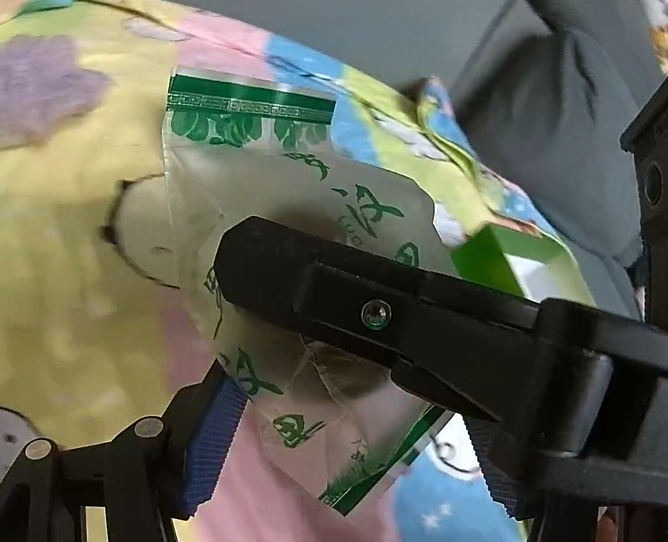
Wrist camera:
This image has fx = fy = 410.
Operator: How far back from the lens is the spot at pixel (311, 508)?
Options: 0.552 m | 0.932 m | 0.194 m | 0.327 m
Robot: 0.194 m
Operator: Say the depth of the spot at pixel (210, 47).
Options: 0.409 m | 0.735 m
Robot: 0.409 m
Operator: Compute the depth of the spot at pixel (49, 283) in camera coordinates.
Options: 0.267 m | 0.083 m | 0.123 m | 0.181 m
Robot: 0.181 m
Operator: Is distance camera to the spot at pixel (328, 229) smaller than 0.066 m?
Options: Yes | No
Robot: No
Operator: Distance of the spot at pixel (509, 77) from the lens?
Options: 0.388 m | 1.018 m | 0.629 m | 0.240 m
Robot: 0.629 m
Operator: The spot at pixel (175, 4) is how far from the camera?
Options: 0.413 m | 0.140 m | 0.201 m | 0.288 m
Robot: 0.413 m
